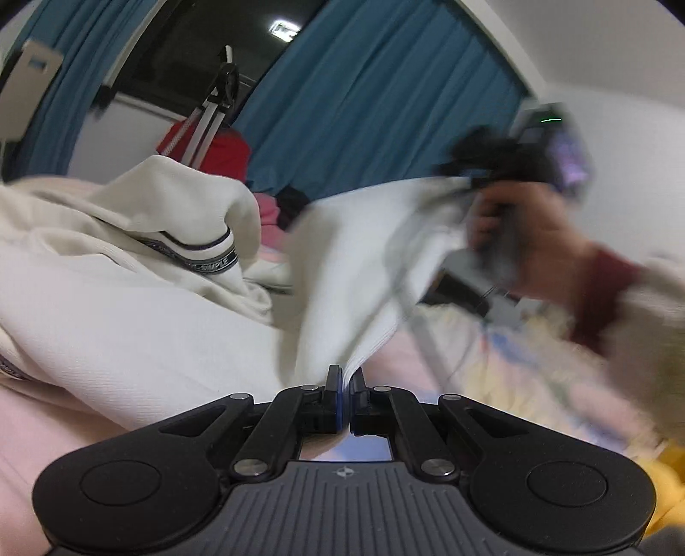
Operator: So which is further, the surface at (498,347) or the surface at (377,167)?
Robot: The surface at (377,167).
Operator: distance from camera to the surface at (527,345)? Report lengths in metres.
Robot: 1.03 m.
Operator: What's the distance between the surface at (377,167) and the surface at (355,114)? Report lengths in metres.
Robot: 0.35 m.
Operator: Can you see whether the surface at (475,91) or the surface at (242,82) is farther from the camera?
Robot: The surface at (475,91).
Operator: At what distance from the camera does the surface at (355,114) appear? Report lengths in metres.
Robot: 1.58 m.
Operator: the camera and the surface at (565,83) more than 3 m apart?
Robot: Nope.
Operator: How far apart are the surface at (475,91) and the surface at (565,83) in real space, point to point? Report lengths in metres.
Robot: 0.86 m.
